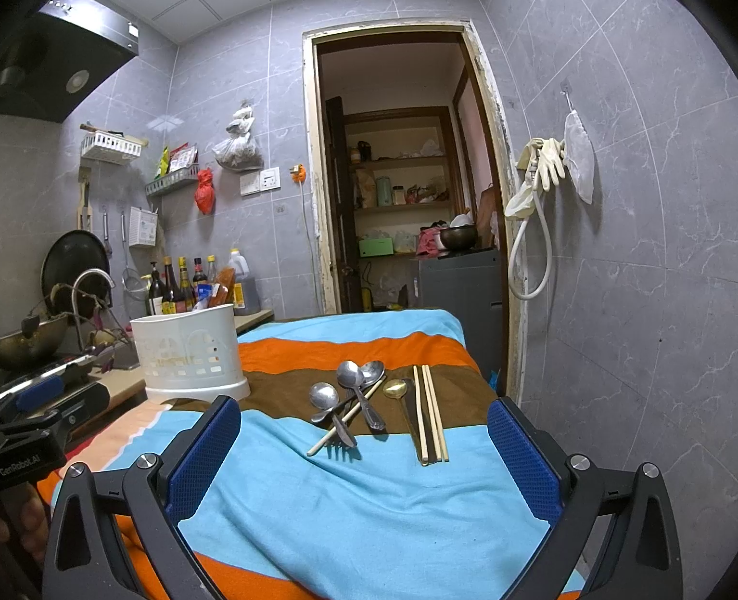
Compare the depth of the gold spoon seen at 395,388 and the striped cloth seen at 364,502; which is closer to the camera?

striped cloth

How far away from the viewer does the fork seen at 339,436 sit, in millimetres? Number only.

261

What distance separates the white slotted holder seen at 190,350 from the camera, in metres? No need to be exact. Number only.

0.34

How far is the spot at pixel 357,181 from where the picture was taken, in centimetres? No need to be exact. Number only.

225

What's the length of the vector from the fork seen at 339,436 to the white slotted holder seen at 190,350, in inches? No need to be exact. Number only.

9

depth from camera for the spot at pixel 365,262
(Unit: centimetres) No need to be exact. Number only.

228

